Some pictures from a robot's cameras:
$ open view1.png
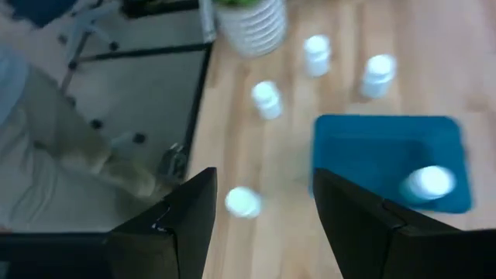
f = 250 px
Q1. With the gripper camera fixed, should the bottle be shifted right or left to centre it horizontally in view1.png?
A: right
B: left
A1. B: left

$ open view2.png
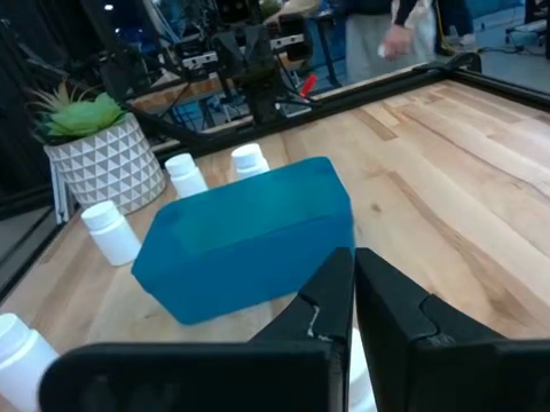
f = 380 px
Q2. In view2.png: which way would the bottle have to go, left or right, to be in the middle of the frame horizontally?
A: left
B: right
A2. B: right

